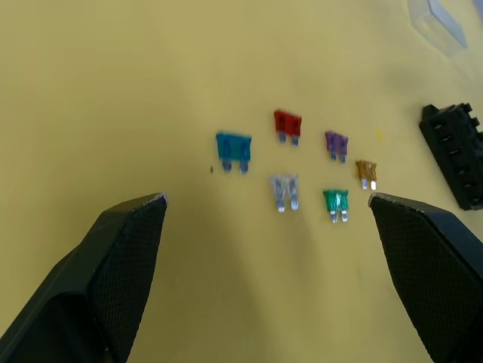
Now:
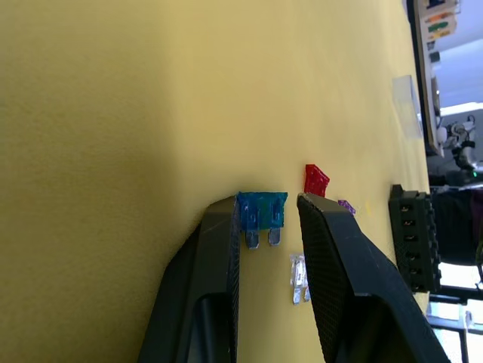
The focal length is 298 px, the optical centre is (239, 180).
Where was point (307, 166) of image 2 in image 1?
[275, 113]
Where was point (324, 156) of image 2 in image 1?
[298, 101]
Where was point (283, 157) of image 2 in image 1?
[246, 111]
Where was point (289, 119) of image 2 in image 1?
[247, 82]
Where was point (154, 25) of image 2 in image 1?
[114, 59]
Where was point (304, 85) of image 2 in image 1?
[261, 51]
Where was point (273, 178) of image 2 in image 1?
[238, 128]
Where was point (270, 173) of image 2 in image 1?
[234, 125]
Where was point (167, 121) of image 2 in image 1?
[136, 111]
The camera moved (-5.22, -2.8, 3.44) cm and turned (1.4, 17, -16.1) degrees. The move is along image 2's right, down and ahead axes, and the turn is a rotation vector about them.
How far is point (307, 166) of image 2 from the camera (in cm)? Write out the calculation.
Same point in image 1: (275, 113)
Lens distortion: small
Without the rotation = (275, 113) rotated by (-1.4, -17, 16.1) degrees = (203, 121)
Parallax in x = 203 − 307 = -104 px
Pixels from centre = 203 − 239 = -36 px
Depth = (focal length × move right − pixels from centre × move ahead) / parallax = (298 × (-5.22) − (-36) × 3.44) / (-104) = (-1555.56 − (-123.84)) / (-104) = -1431.72 / (-104) = 13.8 cm
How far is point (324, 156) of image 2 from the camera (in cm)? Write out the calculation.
Same point in image 1: (298, 101)
Lens distortion: small
Without the rotation = (298, 101) rotated by (-1.4, -17, 16.1) degrees = (228, 117)
Parallax in x = 228 − 324 = -96 px
Pixels from centre = 228 − 239 = -11 px
Depth = (focal length × move right − pixels from centre × move ahead) / parallax = (298 × (-5.22) − (-11) × 3.44) / (-96) = (-1555.56 − (-37.84)) / (-96) = -1517.72 / (-96) = 15.8 cm
